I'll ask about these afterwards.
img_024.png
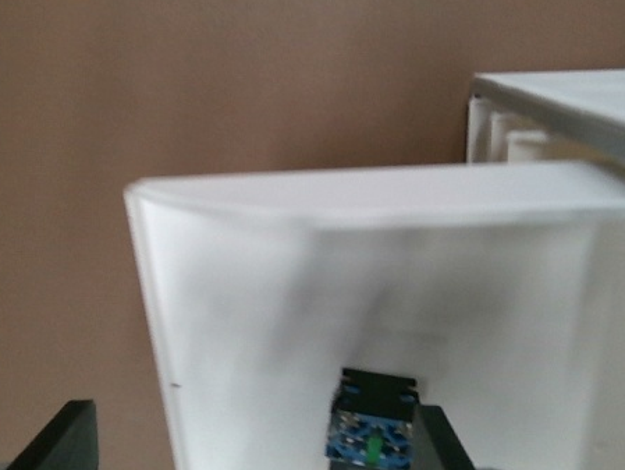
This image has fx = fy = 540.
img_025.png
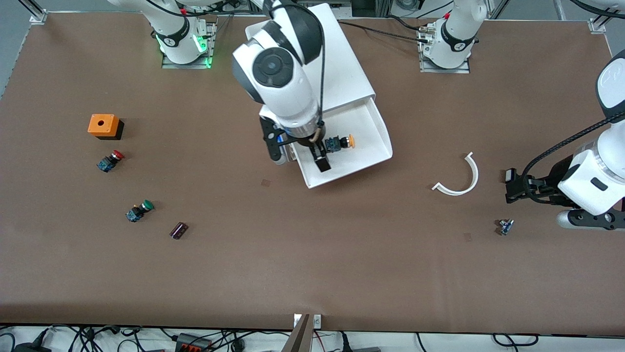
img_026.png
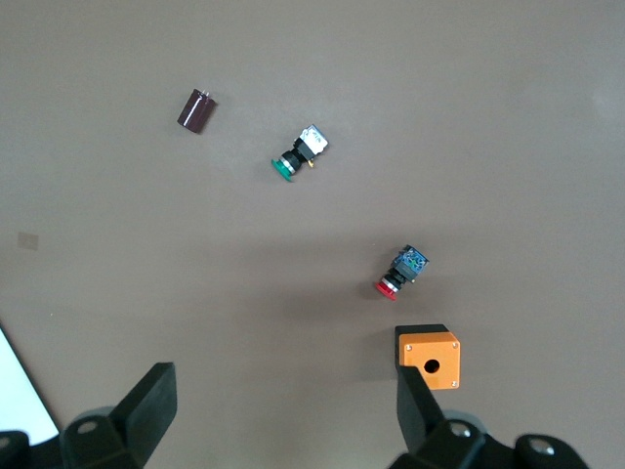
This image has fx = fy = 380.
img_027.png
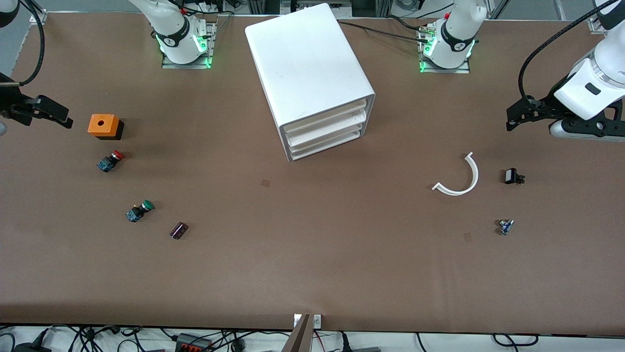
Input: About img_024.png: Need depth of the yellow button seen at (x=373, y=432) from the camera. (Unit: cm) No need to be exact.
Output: 21 cm
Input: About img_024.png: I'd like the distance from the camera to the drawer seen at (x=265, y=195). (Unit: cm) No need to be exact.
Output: 17 cm
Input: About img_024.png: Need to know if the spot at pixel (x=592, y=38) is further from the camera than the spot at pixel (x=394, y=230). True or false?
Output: True
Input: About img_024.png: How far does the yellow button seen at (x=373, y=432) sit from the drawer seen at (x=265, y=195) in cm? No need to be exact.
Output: 11 cm
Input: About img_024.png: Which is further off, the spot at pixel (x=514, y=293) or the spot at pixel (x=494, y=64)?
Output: The spot at pixel (x=494, y=64)
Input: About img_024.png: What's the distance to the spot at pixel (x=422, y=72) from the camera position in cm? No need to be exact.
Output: 39 cm
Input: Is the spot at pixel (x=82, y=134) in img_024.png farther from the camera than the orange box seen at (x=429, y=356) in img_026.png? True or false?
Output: False
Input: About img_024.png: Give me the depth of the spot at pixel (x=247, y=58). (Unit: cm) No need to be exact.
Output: 39 cm
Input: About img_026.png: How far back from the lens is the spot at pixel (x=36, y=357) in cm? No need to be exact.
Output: 59 cm
